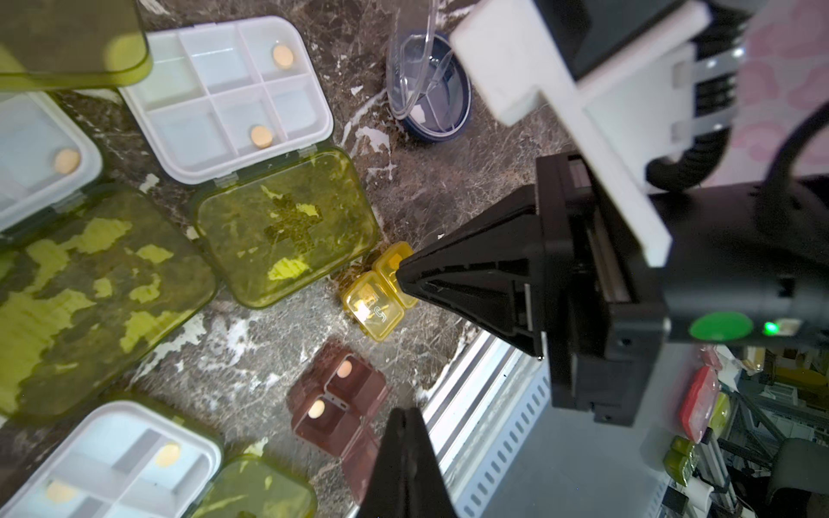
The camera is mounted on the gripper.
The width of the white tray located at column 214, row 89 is 9.3 centimeters.
